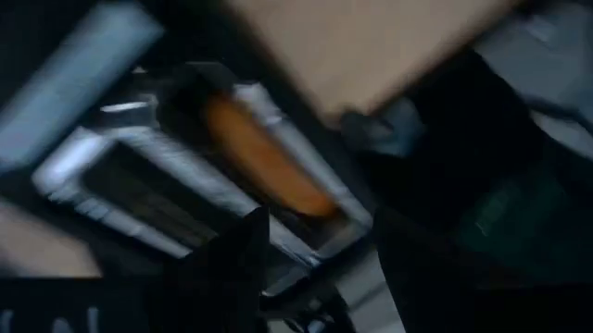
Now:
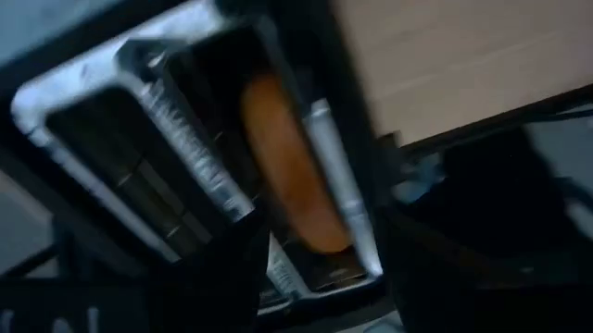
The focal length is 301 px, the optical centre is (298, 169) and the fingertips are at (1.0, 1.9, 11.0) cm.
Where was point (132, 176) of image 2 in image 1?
[153, 209]
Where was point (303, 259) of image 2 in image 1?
[297, 227]
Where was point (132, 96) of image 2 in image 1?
[129, 147]
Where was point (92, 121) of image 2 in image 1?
[111, 174]
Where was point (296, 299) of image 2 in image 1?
[303, 259]
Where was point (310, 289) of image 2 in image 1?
[313, 249]
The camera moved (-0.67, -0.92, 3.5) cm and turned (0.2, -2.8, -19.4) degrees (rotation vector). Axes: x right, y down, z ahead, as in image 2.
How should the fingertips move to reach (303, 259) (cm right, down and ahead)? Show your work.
Match in image 1: (297, 227)
Lens distortion: small
Without the rotation = (297, 227) rotated by (-0.2, 2.8, 19.4) degrees = (292, 227)
Parallax in y = 227 − 259 = -32 px
Pixels from centre = 227 − 169 = 58 px
Depth = (focal length × move down − pixels from centre × move ahead) / parallax = (301 × (-0.92) − 58 × 3.5) / (-32) = (-276.92 − 203) / (-32) = -479.92 / (-32) = 15.0 cm
Right of the camera = (x − centre x) × depth / focal length = (303 − 298) × 15.0 / 301 = 0.2 cm
Down from the camera = (y − centre y) × depth / focal length = (259 − 169) × 15.0 / 301 = 4.5 cm
Offset = (right, down, depth) − fingertips = (0.2, 4.5, 15.0) − (1.0, 1.9, 11.0) = (-0.8, 2.6, 4.0) cm
Between the fingers? no
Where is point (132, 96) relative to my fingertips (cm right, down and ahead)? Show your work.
Match in image 1: (129, 147)
Lens distortion: small
Without the rotation = (129, 147) rotated by (-0.2, 2.8, 19.4) degrees = (164, 97)
Parallax in x = 164 − 132 = 32 px
Pixels from centre = 164 − 298 = -134 px
Depth = (focal length × move right − pixels from centre × move ahead) / parallax = (301 × (-0.67) − (-134) × 3.5) / 32 = (-201.67 − (-469)) / 32 = 267.33 / 32 = 8.4 cm
Right of the camera = (x − centre x) × depth / focal length = (132 − 298) × 8.4 / 301 = -4.6 cm
Down from the camera = (y − centre y) × depth / focal length = (96 − 169) × 8.4 / 301 = -2.0 cm
Offset = (right, down, depth) − fingertips = (-4.6, -2.0, 8.4) − (1.0, 1.9, 11.0) = (-5.6, -3.9, -2.6) cm
Between the fingers? no
